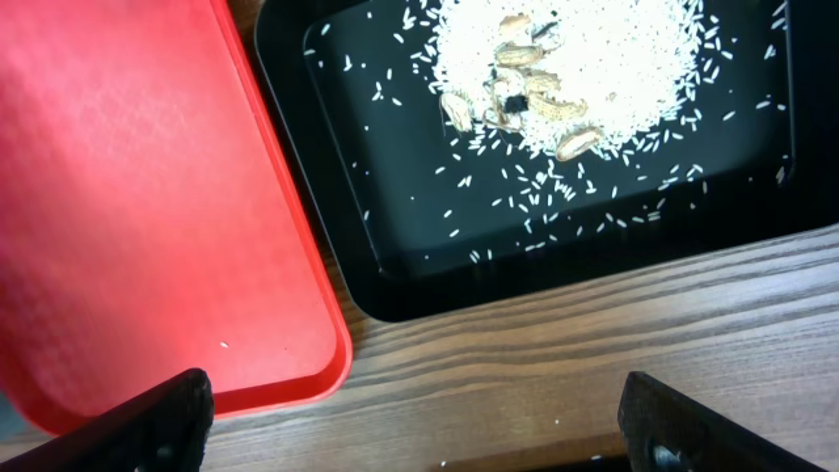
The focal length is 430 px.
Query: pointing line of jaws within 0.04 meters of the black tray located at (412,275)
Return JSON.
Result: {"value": false}
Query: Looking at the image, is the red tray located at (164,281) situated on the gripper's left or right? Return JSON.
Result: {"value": "left"}
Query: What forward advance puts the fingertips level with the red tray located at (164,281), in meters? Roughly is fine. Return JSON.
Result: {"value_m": 0.19}
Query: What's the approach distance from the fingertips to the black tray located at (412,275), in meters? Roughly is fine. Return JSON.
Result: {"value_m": 0.17}
